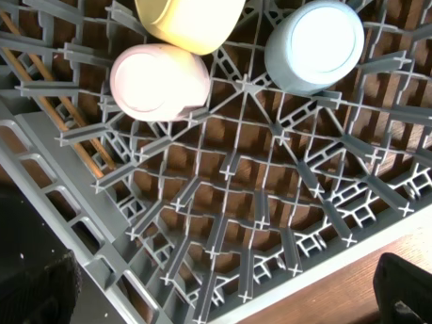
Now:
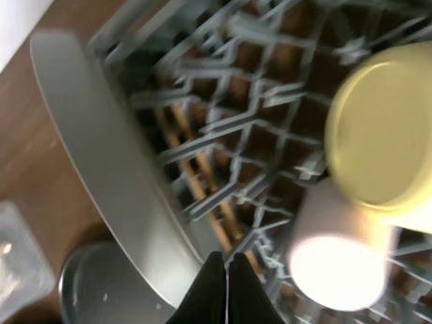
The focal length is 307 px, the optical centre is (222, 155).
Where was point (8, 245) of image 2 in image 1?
out of view
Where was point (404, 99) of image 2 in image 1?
out of view
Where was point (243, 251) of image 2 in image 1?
[93, 145]
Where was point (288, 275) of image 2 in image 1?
[141, 162]
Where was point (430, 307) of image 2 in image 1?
[251, 152]
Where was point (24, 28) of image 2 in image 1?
out of view
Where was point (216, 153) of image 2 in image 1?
[54, 61]
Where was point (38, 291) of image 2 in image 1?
out of view
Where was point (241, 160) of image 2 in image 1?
[78, 59]
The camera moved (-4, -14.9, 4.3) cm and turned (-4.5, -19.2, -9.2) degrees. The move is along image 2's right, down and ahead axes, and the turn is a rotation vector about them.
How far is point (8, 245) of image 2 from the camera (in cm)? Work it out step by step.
In image 1: out of view, so can't triangulate
Depth by eye: about 58.8 cm
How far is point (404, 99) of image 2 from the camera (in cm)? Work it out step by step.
In image 1: out of view, so can't triangulate
Depth by eye: about 15.9 cm
